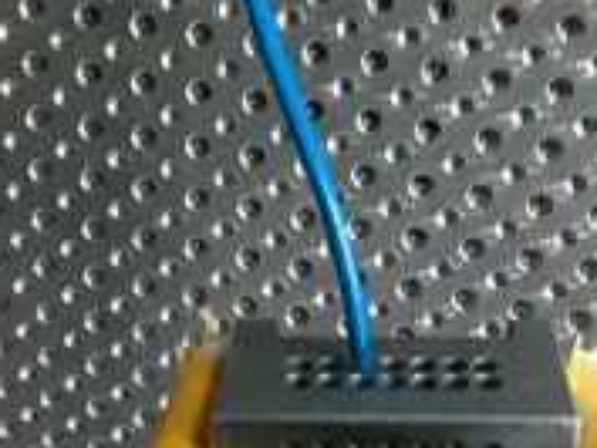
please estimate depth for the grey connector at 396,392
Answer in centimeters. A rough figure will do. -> 11cm
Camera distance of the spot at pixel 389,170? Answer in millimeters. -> 341mm
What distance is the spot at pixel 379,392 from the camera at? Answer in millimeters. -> 113mm
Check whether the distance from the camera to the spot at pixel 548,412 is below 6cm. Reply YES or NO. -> NO
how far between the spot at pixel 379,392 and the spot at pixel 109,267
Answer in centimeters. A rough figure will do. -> 29cm
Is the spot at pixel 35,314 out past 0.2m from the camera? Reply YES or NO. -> YES
